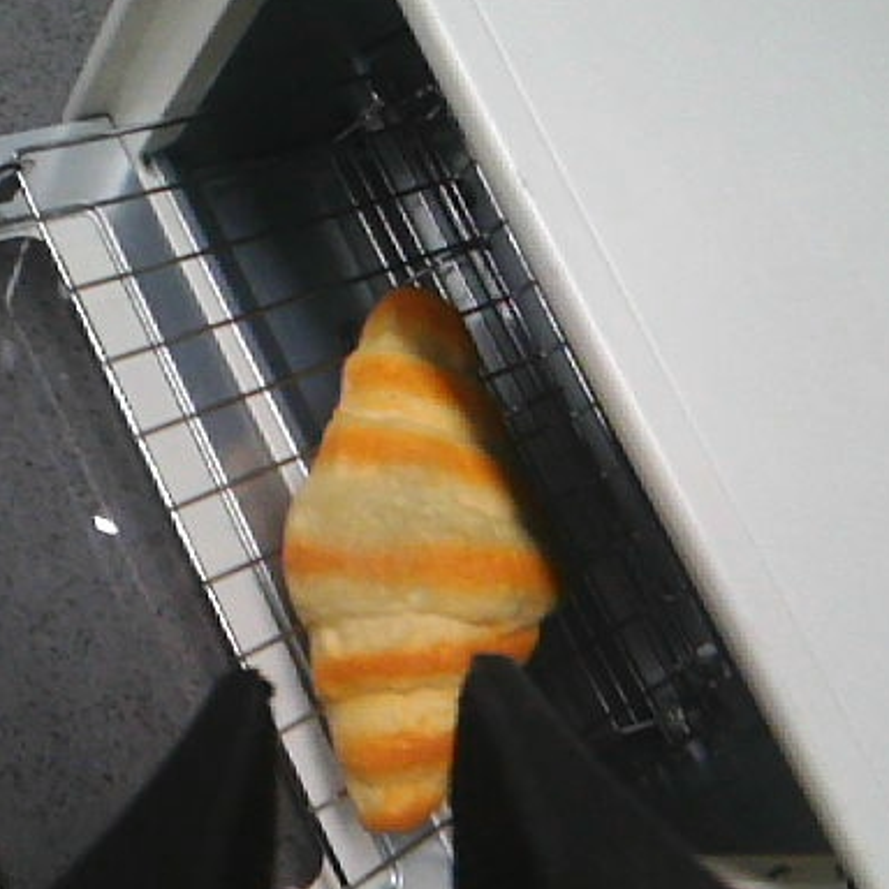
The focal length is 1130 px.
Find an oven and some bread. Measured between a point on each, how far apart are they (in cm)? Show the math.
Oven: at (739, 209), depth ~ 27.0 cm
Bread: at (415, 563), depth ~ 29.3 cm
Gap in the image plane ~ 11.5 cm
Depth gap = 29.3 - 27.0 = 2.3 cm
Straight-line distance = sqrt(gap in the image plane**2 + depth gap**2) = sqrt(11.5**2 + 2.3**2) = 11.7 cm
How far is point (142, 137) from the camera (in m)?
0.373
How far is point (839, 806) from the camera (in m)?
0.230
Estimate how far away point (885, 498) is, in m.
0.265
